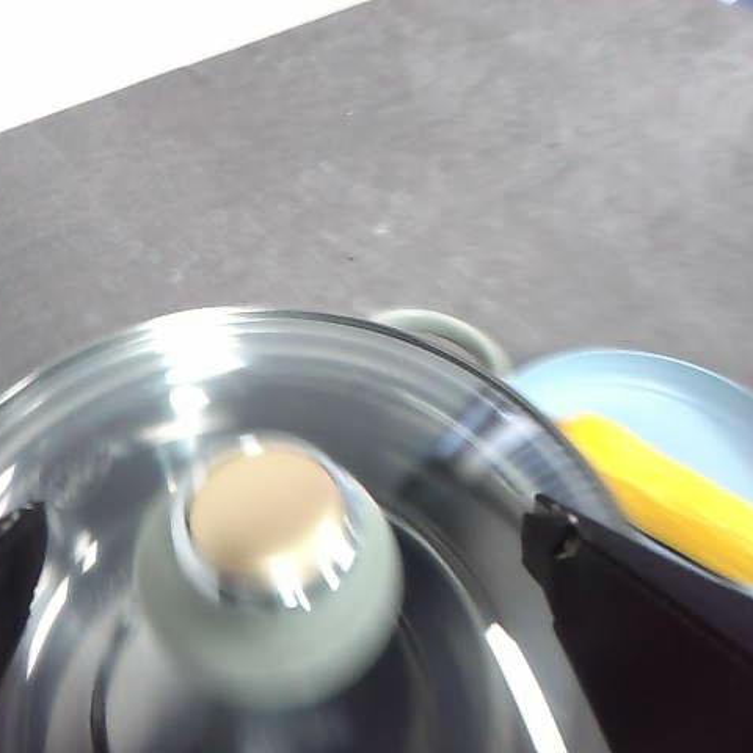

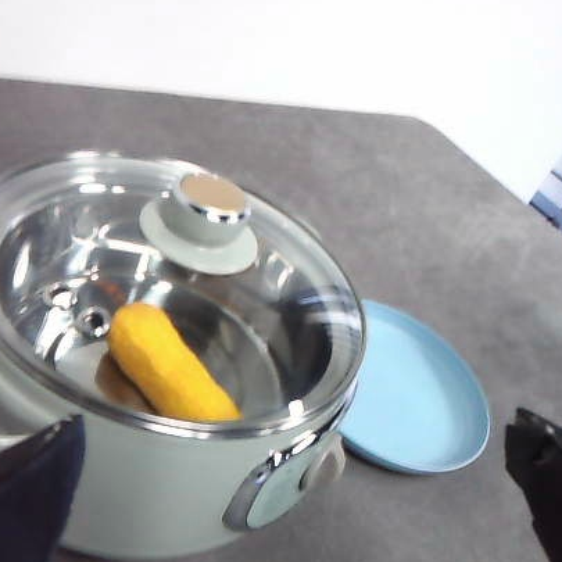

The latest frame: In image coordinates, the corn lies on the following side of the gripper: left.
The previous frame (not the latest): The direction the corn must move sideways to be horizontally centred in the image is left.
